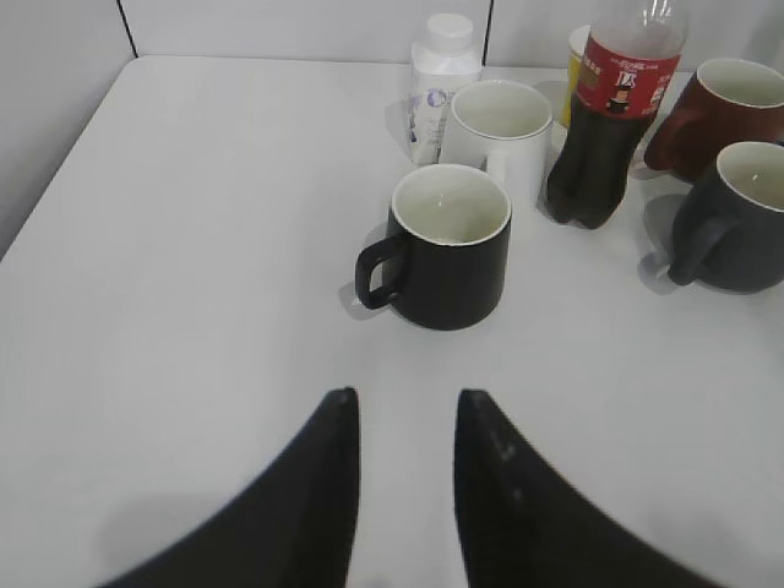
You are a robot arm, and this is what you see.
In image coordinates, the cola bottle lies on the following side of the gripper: right.
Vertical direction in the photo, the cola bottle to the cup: down.
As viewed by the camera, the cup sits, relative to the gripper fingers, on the right.
